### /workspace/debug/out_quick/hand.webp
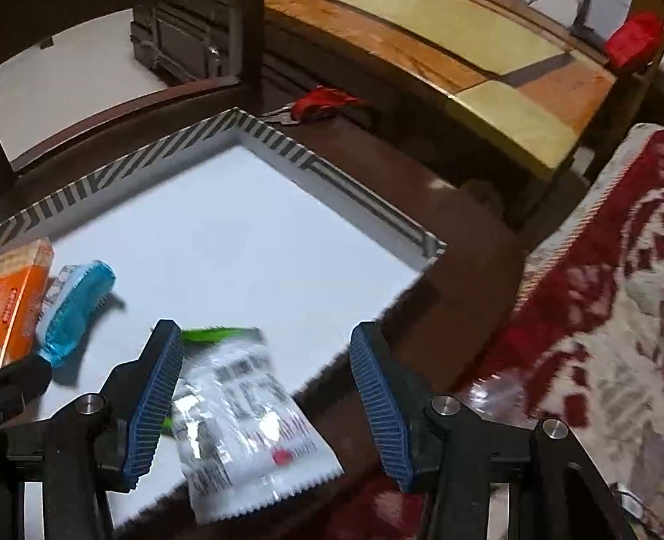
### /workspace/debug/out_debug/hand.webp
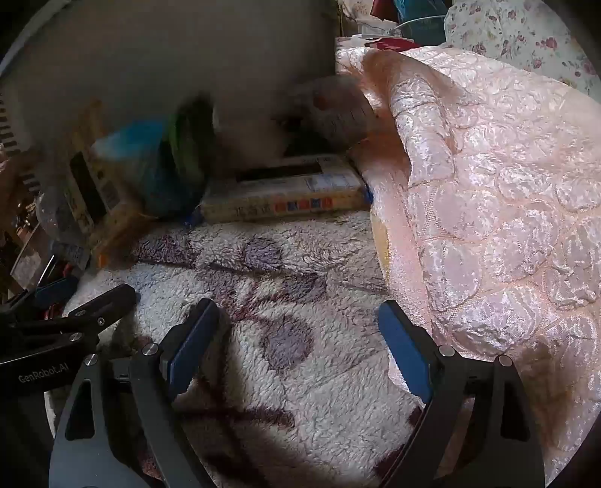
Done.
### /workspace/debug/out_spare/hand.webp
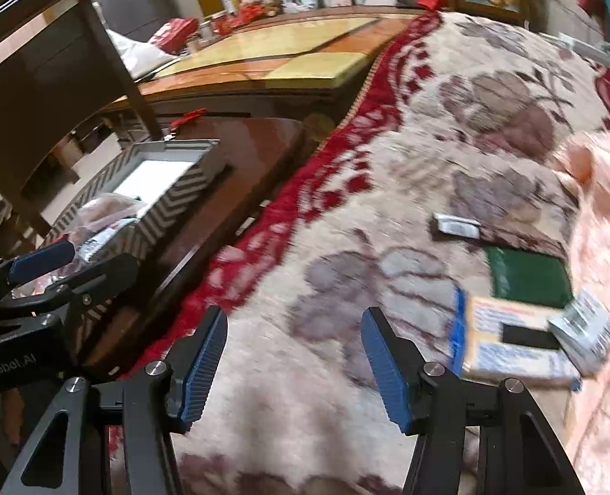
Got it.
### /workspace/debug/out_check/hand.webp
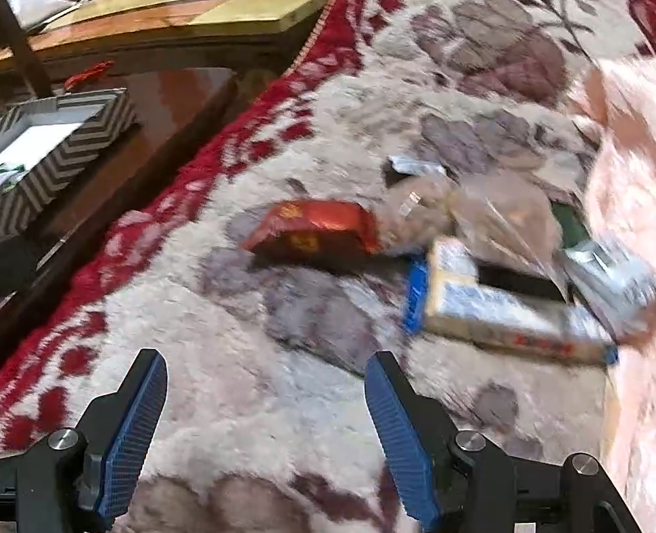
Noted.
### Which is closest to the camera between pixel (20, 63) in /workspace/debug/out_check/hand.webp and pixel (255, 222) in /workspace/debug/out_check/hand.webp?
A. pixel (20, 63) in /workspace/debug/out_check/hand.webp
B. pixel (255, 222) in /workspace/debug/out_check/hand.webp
B.

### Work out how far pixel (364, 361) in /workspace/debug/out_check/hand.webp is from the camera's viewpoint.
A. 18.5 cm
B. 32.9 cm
A.

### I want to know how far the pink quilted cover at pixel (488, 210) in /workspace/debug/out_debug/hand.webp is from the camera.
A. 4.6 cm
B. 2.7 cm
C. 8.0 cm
C.

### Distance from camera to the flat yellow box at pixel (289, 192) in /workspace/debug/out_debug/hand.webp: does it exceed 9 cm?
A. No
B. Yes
B.

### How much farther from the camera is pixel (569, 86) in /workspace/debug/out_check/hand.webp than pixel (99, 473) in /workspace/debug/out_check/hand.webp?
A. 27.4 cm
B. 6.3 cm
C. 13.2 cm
A.

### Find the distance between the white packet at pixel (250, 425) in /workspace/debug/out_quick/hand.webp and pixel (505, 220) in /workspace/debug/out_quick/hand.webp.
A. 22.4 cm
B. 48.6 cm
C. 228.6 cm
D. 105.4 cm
B.

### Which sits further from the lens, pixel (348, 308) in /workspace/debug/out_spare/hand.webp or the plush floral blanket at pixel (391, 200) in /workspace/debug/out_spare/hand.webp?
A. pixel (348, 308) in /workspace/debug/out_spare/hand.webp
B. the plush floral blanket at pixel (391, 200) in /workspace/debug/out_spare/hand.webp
B.

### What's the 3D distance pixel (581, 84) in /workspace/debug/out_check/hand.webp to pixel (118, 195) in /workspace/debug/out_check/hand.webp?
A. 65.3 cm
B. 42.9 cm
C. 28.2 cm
B.

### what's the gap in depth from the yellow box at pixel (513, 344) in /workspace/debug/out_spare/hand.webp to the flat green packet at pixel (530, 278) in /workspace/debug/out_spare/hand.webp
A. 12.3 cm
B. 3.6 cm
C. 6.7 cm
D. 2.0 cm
B.

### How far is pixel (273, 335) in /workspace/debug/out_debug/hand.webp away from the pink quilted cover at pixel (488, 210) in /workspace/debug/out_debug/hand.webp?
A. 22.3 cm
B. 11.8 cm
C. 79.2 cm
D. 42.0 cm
B.

